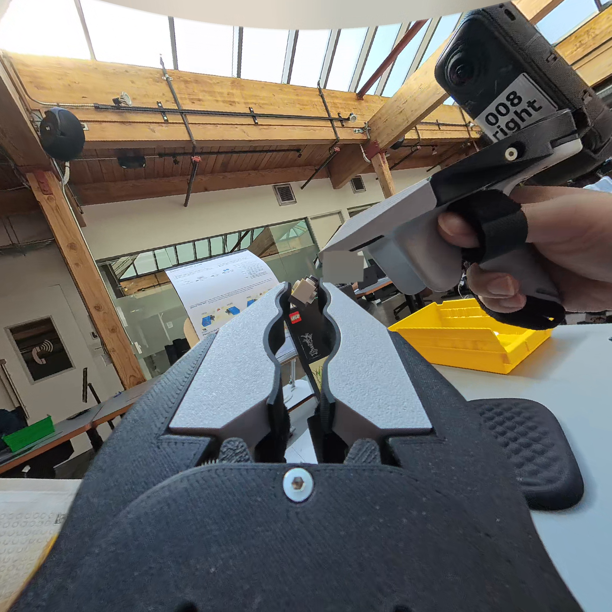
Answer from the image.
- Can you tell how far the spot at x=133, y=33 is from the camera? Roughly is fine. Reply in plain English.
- From the look of it, the spot at x=133, y=33 is 280cm from the camera.
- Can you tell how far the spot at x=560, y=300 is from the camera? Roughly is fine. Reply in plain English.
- From the look of it, the spot at x=560, y=300 is 16cm from the camera.
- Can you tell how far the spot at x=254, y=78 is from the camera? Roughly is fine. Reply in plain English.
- From the look of it, the spot at x=254, y=78 is 385cm from the camera.
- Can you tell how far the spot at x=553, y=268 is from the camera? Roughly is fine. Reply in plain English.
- From the look of it, the spot at x=553, y=268 is 16cm from the camera.
